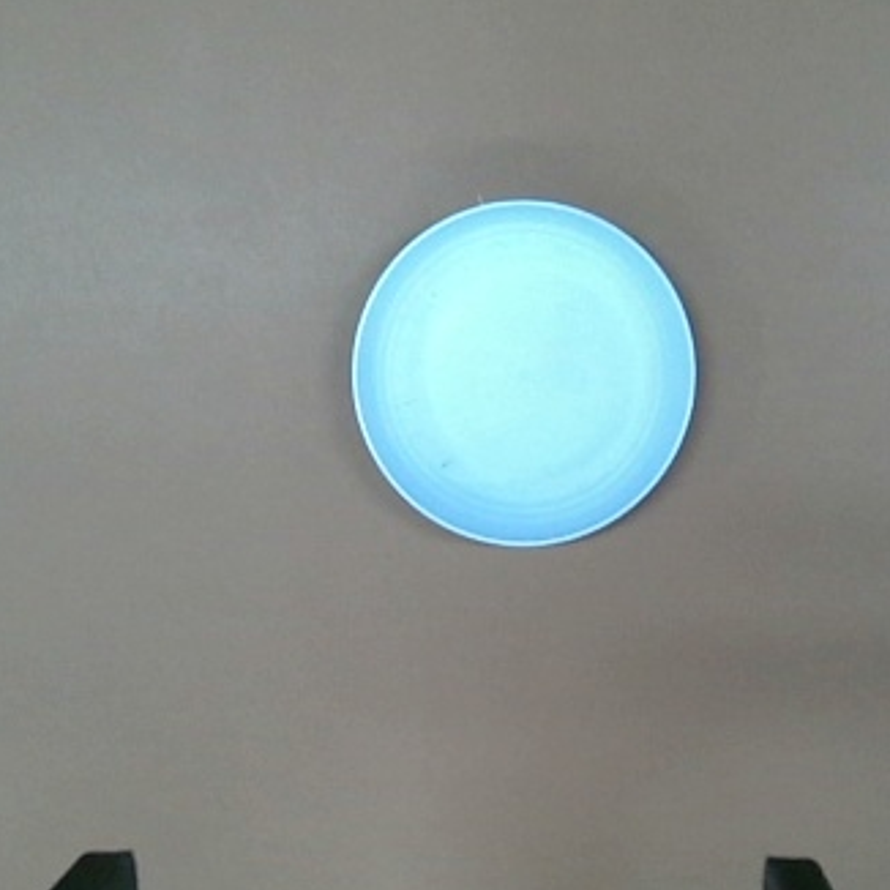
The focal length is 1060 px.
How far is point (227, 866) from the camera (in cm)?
68.9
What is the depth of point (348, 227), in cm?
62.6
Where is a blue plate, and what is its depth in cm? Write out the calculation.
Pixel: (522, 369)
Edge pixels: (524, 200), (524, 544)
Apparent size = 544 - 200 = 344 px
Actual size ≈ 20.1 cm
Distance = focal length × actual size / apparent size = 1060 × 20.1 / 344 = 61.9 cm
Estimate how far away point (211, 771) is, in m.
0.680
